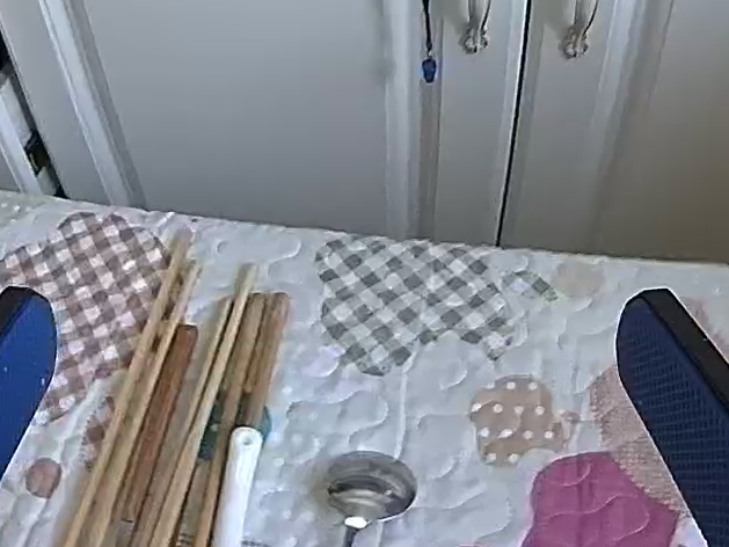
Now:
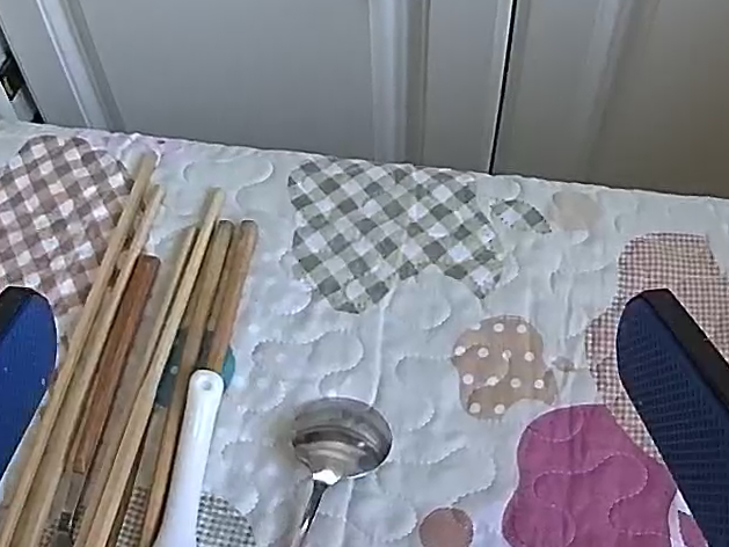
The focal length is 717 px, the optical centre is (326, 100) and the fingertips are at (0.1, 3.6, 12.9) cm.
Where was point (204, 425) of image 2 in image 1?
[244, 477]
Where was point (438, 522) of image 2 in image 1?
out of view
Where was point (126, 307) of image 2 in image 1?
[169, 371]
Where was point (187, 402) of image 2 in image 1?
[228, 456]
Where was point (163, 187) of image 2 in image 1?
[199, 261]
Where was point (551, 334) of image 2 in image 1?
[559, 389]
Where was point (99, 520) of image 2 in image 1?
out of view
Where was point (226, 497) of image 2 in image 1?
[265, 542]
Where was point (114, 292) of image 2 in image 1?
[156, 357]
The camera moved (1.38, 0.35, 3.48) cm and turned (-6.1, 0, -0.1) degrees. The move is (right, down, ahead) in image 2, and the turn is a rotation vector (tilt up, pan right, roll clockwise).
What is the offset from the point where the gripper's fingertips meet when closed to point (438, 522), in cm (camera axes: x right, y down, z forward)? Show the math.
Same point in image 1: out of view, so can't triangulate
Depth by eye ≈ 24.7 cm
Right of the camera ≈ 4.5 cm
Down from the camera ≈ 16.8 cm
Offset = (right, down, depth) − fingertips = (4.5, 16.8, 24.7) − (0.1, 3.6, 12.9) = (4.4, 13.2, 11.8) cm
Between the fingers? no
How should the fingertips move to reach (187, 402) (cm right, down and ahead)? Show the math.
Same point in image 1: (228, 456)
Lens distortion: noticeable, but triangulation still works here
With the camera's turn undone = (228, 456) rotated by (6.1, 0, 0.1) degrees = (232, 365)
Disparity in x = 232 − 187 = 45 px
Pixels from centre = 232 − 326 = -94 px
Depth = (focal length × move right − pixels from centre × move ahead) ÷ disparity = (717 × 1.38 − (-94) × 3.48) ÷ 45 = (989.46 − (-327.12)) ÷ 45 = 1316.58 ÷ 45 = 29.3 cm
Right of the camera ≈ -6.2 cm
Down from the camera ≈ 13.4 cm
Offset = (right, down, depth) − fingertips = (-6.2, 13.4, 29.3) − (0.1, 3.6, 12.9) = (-6.3, 9.8, 16.4) cm
Between the fingers? no
